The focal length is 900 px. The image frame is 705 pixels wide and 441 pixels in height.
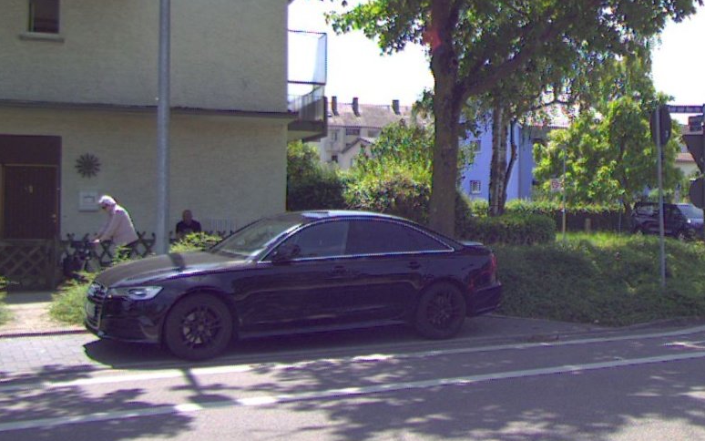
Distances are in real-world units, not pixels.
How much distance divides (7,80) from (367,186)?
7.24 m

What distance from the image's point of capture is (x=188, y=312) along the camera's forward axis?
9502 mm

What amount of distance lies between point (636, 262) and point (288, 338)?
670 cm

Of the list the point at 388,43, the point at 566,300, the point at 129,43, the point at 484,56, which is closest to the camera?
the point at 566,300

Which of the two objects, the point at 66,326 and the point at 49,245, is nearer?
the point at 66,326

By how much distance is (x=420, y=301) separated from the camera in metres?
10.6

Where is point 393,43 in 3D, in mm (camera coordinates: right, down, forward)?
(822, -3257, 17051)

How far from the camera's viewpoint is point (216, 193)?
63.6 feet

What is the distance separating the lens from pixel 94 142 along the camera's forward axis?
735 inches

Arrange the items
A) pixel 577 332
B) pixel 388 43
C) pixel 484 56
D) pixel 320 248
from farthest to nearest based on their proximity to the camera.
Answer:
pixel 388 43, pixel 484 56, pixel 320 248, pixel 577 332

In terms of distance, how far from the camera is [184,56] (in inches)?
752

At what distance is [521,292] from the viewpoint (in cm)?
1294

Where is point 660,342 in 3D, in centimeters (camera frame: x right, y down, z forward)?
(335, 128, 949)

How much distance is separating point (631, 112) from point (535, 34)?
31956 millimetres

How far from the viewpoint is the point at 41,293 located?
1361 cm

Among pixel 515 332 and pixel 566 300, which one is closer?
pixel 515 332

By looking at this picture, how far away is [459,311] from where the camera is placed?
12.1m

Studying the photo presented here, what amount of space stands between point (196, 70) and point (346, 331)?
1005cm

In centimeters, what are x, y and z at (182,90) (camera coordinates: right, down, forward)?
(-347, -261, 1912)

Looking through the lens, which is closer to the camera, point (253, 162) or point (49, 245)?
point (49, 245)

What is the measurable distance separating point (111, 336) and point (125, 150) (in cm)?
930

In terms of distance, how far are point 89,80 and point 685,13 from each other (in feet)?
38.6

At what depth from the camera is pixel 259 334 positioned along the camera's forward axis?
1032 cm
